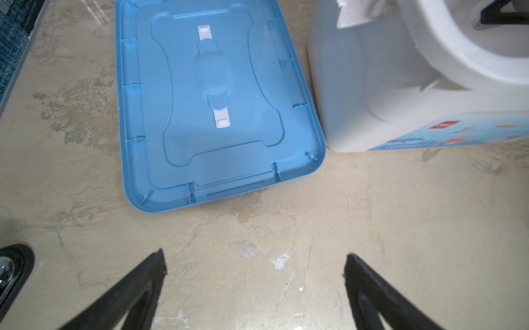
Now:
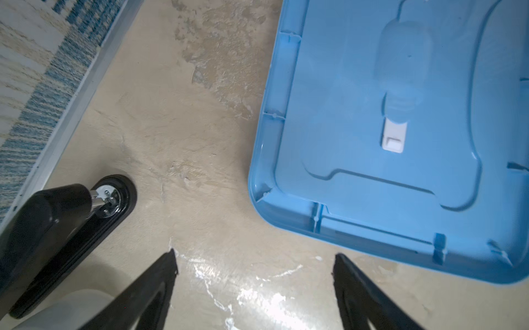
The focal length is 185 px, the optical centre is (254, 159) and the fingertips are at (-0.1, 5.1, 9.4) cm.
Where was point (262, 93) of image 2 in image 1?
[120, 128]
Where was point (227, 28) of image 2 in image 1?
[85, 97]
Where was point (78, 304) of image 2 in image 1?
out of view
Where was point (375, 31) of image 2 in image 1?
[189, 63]
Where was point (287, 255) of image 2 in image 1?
[181, 233]
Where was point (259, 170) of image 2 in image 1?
[138, 182]
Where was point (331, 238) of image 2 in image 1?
[205, 201]
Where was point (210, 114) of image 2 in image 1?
[87, 160]
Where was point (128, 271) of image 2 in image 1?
[40, 329]
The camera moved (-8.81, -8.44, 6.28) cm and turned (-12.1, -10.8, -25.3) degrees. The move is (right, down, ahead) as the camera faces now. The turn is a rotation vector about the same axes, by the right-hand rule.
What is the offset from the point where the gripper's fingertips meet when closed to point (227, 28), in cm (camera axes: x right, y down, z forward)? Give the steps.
Same point in image 1: (85, 97)
Lens distortion: small
Corrected for the turn = (85, 97) rotated by (12.1, 10.8, 25.3) degrees = (171, 0)
Disparity in x = 171 - 227 = -56 px
Pixels from centre = 171 - 254 = -83 px
Depth = (focal length * move right - pixels from centre * move ahead) / disparity = (185 * (-8.81) - (-83) * 6.28) / (-56) = (-1629.85 - (-521.24)) / (-56) = -1108.61 / (-56) = 19.8 cm
Right of the camera ~ -2.8 cm
Down from the camera ~ -13.1 cm
From the fingertips = (right, down, depth) - fingertips = (-2.8, -13.1, 19.8) - (-0.1, 5.1, 9.4) = (-2.7, -18.2, 10.4) cm
Between the fingers? no
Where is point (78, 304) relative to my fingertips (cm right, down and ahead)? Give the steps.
Same point in image 1: out of view, so can't triangulate
Depth ~ 16.2 cm
Right of the camera ~ -15.4 cm
Down from the camera ~ 12.0 cm
From the fingertips = (right, down, depth) - fingertips = (-15.4, 12.0, 16.2) - (-0.1, 5.1, 9.4) = (-15.3, 6.9, 6.8) cm
Between the fingers? no
